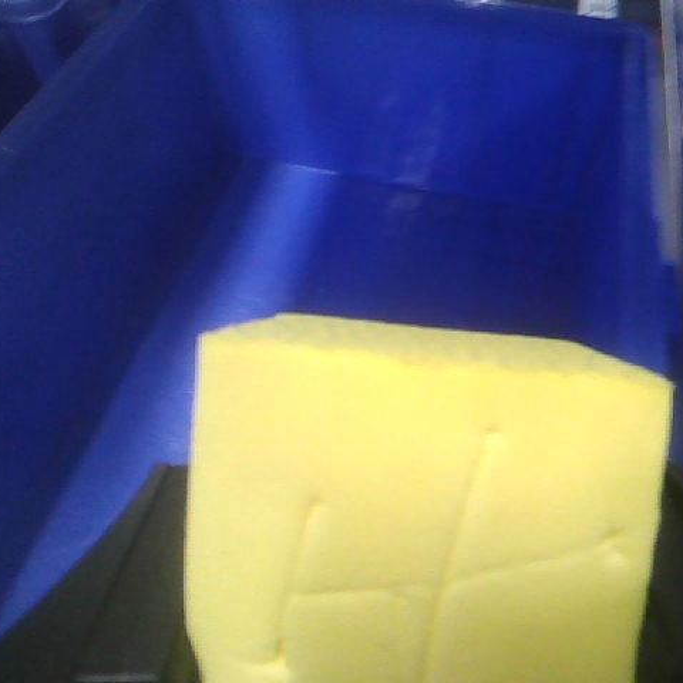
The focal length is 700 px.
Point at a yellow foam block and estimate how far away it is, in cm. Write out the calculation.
Position in the image: (426, 504)
Opposite edges: (191, 494), (655, 529)
Span in pixels = √((655 - 191)² + (529 - 494)²) = 465 px
Physical span ≈ 5.7 cm
Distance = focal length × physical span / span in pixels = 700 × 5.7 / 465 = 8.6 cm
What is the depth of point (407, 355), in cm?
8.3
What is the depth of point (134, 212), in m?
0.50
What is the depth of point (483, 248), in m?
0.57
